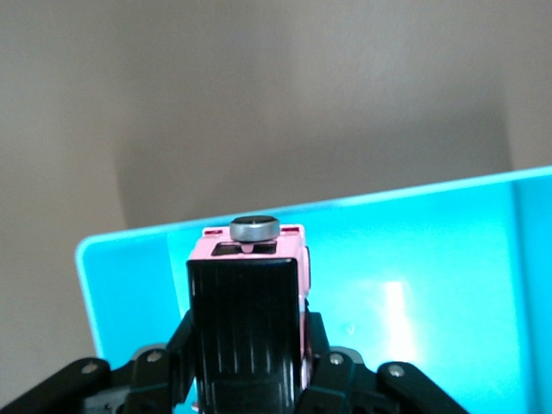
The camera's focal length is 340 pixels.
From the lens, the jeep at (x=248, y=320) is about 0.124 m away.
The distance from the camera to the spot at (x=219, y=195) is 0.294 m.
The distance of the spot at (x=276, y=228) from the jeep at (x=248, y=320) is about 0.039 m.
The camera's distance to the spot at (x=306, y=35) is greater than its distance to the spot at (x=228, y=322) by 0.149 m.
